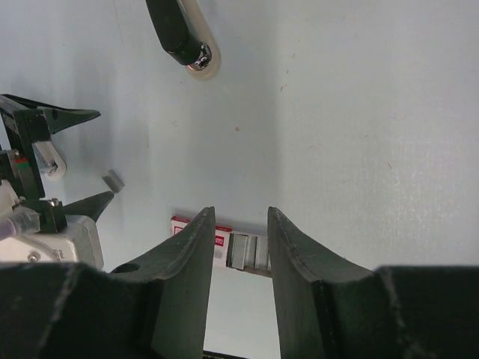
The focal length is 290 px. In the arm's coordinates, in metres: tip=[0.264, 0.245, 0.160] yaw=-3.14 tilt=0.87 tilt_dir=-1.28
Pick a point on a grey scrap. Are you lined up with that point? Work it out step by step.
Grey scrap: pixel (112, 179)
Spot straight below the gripper: (289, 190)
Offset right in the image ≈ -0.209 m
Offset up in the image ≈ 0.006 m
Image right, in the arm's axes = (cos(yaw), sin(yaw)) = (cos(-3.14), sin(-3.14)) = (-1.000, -0.002)
Image up, in the arm's axes = (-sin(yaw), cos(yaw)) = (0.002, -1.000)
Move = offset right · image right + offset up · image up = -0.209 · (-1.000, -0.002) + 0.006 · (0.002, -1.000) = (0.209, -0.006) m
Target = tip + move = (0.264, 0.245) + (0.209, -0.006) = (0.473, 0.239) m
Distance to move = √(0.209² + (-0.006)²) = 0.209 m
Lined up (within 0.02 m)? 0.209 ≥ 0.02, so no
